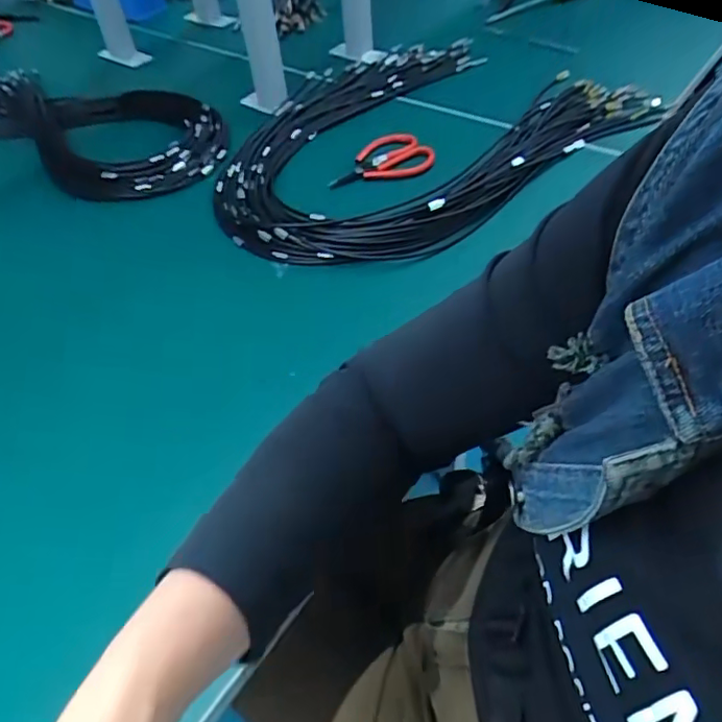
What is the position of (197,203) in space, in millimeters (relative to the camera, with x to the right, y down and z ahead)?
(-206, -198, 752)

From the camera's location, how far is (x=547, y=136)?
703 mm

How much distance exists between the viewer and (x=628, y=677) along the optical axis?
0.730 feet

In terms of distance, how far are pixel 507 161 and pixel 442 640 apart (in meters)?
0.49

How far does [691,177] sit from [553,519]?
143 mm

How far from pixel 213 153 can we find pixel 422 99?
0.948ft

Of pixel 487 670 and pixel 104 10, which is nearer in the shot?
pixel 487 670

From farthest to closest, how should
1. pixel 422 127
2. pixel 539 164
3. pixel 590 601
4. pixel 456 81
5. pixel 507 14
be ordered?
pixel 507 14
pixel 456 81
pixel 422 127
pixel 539 164
pixel 590 601

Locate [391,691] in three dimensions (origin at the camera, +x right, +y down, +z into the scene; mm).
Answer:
(24, 257, 464)

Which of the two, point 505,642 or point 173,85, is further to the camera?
point 173,85

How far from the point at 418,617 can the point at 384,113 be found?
2.039ft

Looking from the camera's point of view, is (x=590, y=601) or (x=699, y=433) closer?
(x=699, y=433)

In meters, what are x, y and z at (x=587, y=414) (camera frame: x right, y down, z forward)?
(0.092, 0.022, 0.243)

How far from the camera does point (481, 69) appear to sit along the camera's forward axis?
873 millimetres

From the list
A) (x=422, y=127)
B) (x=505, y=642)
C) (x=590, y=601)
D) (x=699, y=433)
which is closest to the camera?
(x=699, y=433)

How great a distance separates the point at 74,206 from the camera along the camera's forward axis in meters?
0.74

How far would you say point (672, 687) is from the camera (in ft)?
0.68

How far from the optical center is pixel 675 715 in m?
0.20

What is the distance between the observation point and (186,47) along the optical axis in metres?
1.02

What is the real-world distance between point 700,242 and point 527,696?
0.27 m

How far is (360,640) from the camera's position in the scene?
498 mm

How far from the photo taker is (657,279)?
0.21m

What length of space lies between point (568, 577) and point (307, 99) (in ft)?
2.45
